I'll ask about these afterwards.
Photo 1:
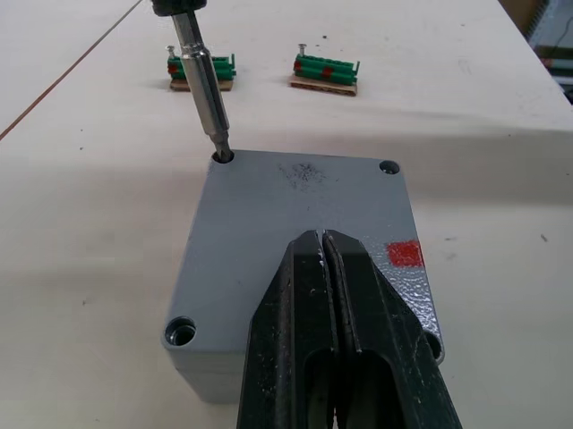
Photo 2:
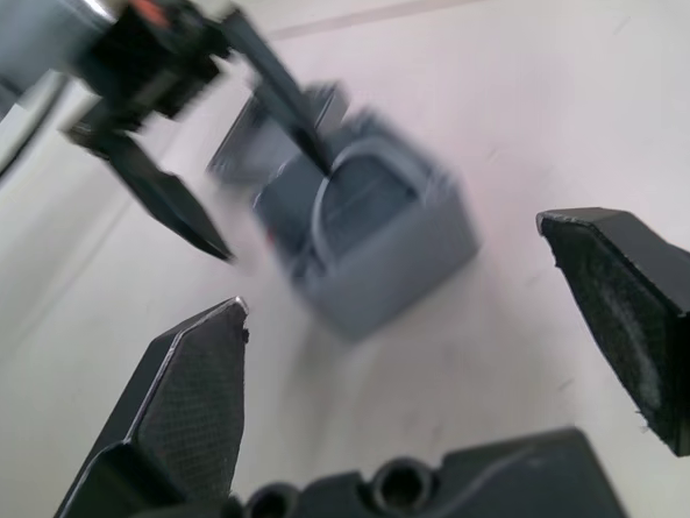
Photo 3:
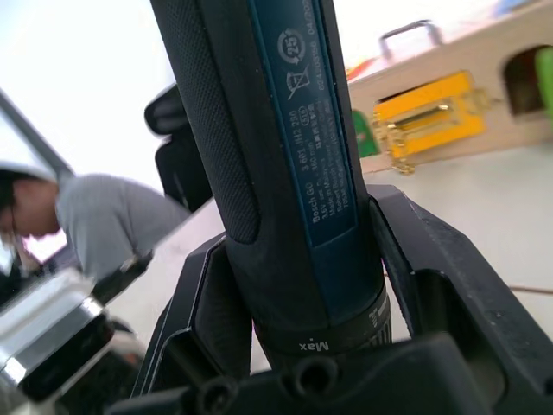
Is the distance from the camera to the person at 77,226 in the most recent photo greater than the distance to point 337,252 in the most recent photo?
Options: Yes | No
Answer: Yes
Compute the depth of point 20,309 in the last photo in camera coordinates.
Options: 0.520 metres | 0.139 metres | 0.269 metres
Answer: 0.139 metres
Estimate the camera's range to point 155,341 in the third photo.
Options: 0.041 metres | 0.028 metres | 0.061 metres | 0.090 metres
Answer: 0.061 metres
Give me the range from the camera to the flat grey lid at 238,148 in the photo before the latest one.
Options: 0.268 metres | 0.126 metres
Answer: 0.268 metres
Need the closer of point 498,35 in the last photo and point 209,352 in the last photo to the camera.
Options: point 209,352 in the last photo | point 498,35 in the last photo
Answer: point 209,352 in the last photo
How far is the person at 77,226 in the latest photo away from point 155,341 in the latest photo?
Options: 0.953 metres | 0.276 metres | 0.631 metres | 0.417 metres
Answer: 0.953 metres
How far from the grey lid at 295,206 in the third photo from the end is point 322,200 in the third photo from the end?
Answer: 0.010 metres.
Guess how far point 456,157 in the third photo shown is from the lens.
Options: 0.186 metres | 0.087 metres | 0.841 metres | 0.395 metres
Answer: 0.395 metres
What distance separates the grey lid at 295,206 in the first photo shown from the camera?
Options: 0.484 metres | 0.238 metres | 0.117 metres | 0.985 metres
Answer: 0.117 metres
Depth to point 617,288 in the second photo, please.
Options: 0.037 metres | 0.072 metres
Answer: 0.072 metres
